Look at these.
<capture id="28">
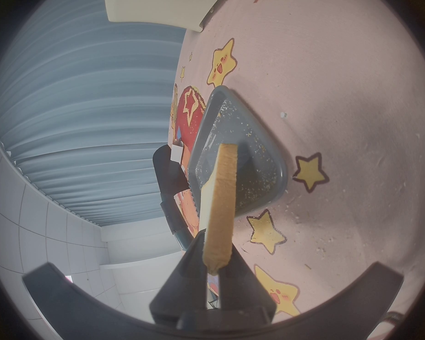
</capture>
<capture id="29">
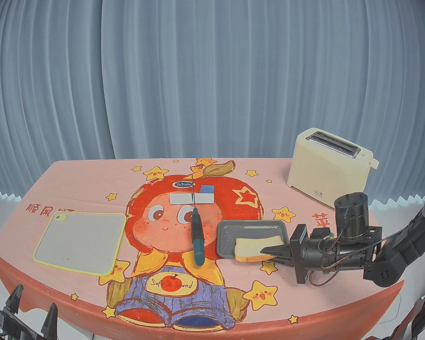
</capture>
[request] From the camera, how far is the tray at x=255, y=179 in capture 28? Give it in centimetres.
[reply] 8.7
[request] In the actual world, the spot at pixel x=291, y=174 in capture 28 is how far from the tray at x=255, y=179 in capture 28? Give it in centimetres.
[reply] 2.8
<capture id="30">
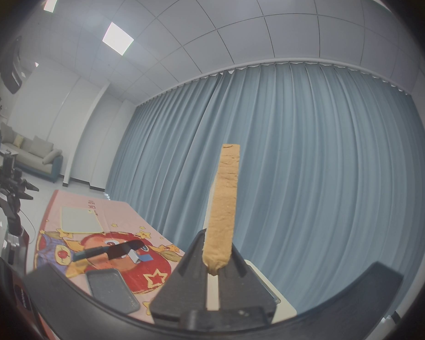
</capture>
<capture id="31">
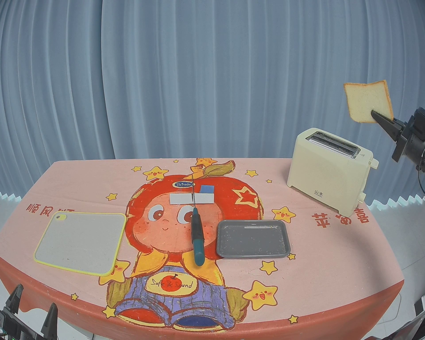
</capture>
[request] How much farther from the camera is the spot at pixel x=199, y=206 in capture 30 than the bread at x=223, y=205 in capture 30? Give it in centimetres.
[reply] 107.7
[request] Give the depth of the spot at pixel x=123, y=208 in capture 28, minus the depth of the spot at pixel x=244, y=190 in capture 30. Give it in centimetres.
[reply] 111.2
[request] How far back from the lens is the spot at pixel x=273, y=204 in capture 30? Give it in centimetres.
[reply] 84.5
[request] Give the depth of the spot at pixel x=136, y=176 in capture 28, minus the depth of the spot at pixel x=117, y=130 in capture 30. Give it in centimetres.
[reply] -147.8
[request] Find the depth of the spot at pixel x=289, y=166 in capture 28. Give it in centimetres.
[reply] 6.4
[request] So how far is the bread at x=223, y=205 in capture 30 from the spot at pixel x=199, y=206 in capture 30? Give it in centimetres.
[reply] 113.6
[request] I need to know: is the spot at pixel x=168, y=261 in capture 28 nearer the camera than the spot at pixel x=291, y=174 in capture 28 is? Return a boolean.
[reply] false
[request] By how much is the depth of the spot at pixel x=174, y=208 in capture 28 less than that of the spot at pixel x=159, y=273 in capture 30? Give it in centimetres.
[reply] 9.9
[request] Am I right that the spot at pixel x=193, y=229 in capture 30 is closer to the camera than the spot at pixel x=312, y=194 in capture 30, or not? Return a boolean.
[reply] false
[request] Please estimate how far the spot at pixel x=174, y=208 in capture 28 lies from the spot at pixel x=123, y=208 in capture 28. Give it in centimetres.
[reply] 268.8
